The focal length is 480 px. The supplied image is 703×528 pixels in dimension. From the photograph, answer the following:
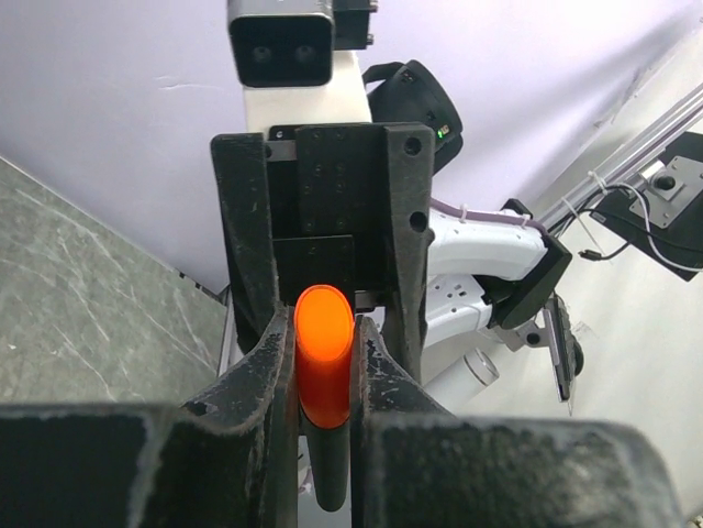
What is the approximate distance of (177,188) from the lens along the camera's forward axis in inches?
27.36

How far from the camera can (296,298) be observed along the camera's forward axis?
232 mm

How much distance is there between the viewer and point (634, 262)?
3.661 ft

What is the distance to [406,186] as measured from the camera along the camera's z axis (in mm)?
205

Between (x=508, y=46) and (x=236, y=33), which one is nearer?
(x=236, y=33)

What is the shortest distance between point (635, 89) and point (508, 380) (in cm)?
74.3

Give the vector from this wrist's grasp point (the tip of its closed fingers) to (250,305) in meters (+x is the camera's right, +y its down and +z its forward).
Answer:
(-0.035, -0.002, 0.045)

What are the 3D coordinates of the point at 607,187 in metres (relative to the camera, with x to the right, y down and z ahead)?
(0.406, -0.121, 0.745)

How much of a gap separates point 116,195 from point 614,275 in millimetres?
1074

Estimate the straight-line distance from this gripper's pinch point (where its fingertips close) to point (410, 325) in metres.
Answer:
0.047

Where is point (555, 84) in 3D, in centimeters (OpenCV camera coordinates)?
(30.5, -26.8, 70.5)

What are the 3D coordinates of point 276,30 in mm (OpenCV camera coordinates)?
(-30, -93, 188)

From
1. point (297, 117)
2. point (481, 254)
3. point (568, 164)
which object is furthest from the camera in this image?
point (568, 164)

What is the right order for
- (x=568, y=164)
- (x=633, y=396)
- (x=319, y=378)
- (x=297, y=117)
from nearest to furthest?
(x=319, y=378)
(x=297, y=117)
(x=568, y=164)
(x=633, y=396)

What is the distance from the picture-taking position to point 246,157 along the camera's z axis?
19.8cm

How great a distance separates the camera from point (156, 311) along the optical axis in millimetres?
606

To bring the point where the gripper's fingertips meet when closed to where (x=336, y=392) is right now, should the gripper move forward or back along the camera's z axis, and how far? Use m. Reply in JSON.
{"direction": "back", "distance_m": 0.064}

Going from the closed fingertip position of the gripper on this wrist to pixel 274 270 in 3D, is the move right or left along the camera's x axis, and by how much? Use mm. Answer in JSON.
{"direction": "left", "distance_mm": 26}

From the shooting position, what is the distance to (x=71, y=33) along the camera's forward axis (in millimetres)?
581

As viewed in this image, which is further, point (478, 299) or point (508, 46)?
point (508, 46)

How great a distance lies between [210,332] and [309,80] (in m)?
0.512

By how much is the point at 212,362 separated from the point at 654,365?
1.237 m

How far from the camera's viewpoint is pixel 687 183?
2.318 ft

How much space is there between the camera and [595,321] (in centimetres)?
119.0

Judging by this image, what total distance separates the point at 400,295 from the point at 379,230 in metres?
0.049

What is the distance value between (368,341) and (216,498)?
7.2 centimetres
